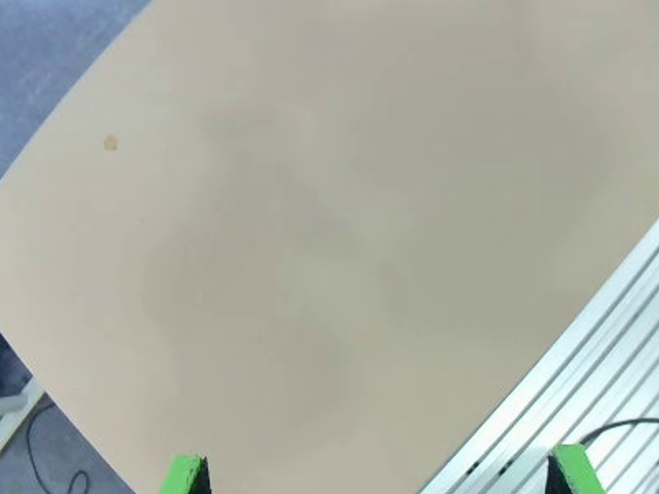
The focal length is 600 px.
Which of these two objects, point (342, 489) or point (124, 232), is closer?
point (342, 489)

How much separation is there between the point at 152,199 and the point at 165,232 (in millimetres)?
41

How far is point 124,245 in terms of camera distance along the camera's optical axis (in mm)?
633

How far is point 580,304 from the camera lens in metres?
0.547

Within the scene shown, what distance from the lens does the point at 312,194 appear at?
1.987ft

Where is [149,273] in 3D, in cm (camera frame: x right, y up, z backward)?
(-19.3, -2.6, -62.3)

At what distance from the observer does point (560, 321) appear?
0.548m

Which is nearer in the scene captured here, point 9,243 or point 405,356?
point 405,356

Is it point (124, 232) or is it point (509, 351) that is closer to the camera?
point (509, 351)

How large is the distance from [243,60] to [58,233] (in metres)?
0.287

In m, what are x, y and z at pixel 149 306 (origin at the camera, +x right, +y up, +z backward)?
(-0.192, -0.060, -0.618)

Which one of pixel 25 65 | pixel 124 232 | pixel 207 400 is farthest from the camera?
pixel 25 65

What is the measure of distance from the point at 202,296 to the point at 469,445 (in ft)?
1.180

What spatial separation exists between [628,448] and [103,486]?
1.419 meters

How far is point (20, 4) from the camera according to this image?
5.899 feet

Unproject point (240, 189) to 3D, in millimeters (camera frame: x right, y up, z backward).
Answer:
(-93, 61, -619)

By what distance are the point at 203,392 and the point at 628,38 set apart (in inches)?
23.33

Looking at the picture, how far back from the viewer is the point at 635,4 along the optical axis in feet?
1.902

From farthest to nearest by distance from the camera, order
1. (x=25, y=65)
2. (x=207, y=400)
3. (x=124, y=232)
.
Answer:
1. (x=25, y=65)
2. (x=124, y=232)
3. (x=207, y=400)

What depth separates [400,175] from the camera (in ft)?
1.948

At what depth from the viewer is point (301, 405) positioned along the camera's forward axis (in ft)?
1.897

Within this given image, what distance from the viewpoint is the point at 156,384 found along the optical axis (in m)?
0.606

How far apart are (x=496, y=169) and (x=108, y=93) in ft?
1.469
